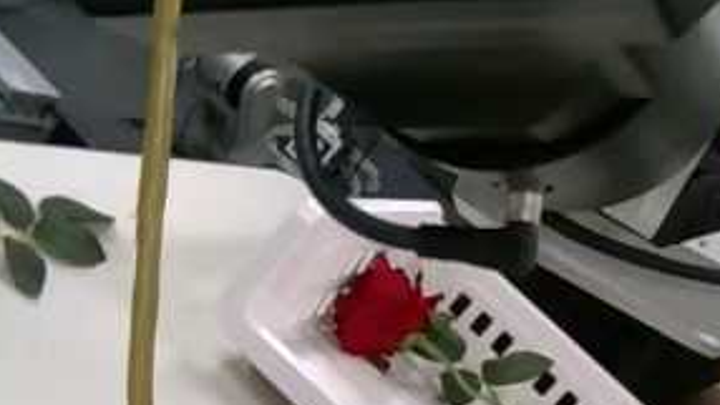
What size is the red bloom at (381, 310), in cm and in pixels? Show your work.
Real span ≈ 8.1 cm
Edges: (343, 350), (415, 277)
Span in the image = √((415 − 343)² + (350 − 277)²) = 103 px
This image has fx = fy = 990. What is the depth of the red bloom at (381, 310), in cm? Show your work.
Depth = focal length × real span / span in the image = 990 × 8.1 / 103 = 77.9 cm
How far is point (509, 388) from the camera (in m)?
0.85
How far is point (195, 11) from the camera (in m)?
0.15
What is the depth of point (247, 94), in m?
2.14
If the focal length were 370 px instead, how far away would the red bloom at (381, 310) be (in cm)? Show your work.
Depth = focal length × real span / span in the image = 370 × 8.1 / 103 = 29.1 cm
